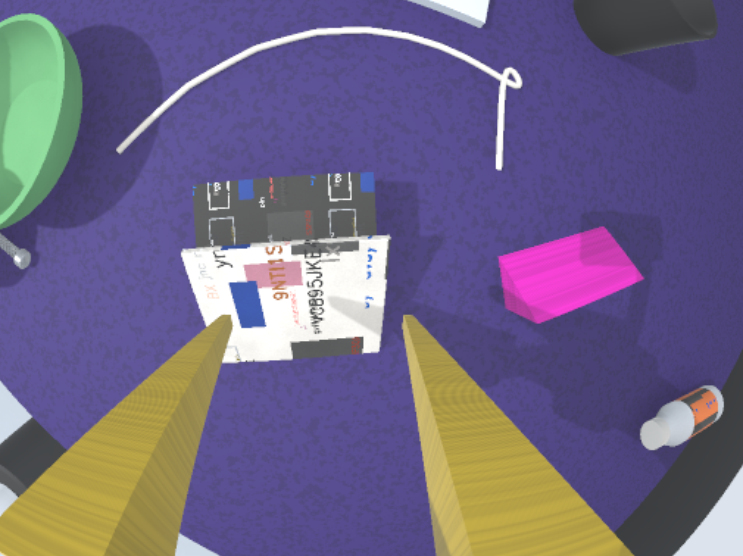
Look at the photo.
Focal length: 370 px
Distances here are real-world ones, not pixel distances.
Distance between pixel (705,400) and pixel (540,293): 28 cm
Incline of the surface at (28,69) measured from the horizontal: 43°
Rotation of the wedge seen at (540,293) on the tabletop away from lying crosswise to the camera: 13°
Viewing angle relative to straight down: 13°
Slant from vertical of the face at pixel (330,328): 59°
